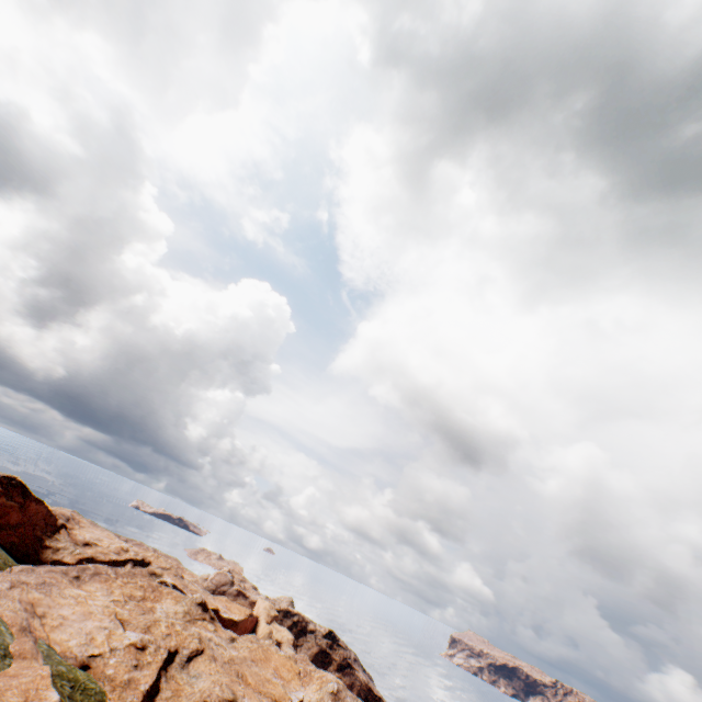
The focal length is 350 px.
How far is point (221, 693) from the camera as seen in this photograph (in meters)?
33.4

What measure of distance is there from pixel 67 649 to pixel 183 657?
477 inches

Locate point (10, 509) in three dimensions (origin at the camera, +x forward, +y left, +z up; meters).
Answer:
(51.88, 50.33, -23.42)

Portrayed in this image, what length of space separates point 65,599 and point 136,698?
15.7 m

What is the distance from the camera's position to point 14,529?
52.0 m

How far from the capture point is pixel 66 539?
209 ft

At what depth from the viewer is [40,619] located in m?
33.7

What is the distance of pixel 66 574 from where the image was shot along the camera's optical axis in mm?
46406

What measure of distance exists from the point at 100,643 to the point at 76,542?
42.1 m

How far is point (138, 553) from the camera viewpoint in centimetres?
7231

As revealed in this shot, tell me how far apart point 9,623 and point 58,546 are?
3789 cm

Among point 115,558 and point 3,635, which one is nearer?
point 3,635

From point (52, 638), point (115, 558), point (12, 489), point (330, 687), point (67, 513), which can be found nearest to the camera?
point (52, 638)

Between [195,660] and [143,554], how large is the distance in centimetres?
4386

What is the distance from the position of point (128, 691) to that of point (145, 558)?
4936 cm

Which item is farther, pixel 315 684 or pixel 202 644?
pixel 315 684

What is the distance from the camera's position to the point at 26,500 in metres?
54.1

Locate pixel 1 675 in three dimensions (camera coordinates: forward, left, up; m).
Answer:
(22.70, 22.60, -20.96)

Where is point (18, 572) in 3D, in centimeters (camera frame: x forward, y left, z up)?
(3988, 3782, -2511)

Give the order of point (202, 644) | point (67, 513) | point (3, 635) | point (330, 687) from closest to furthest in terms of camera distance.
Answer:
point (3, 635)
point (202, 644)
point (330, 687)
point (67, 513)

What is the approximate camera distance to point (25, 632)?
1148 inches

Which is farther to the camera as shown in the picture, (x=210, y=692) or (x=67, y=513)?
(x=67, y=513)

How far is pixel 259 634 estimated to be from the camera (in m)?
73.1
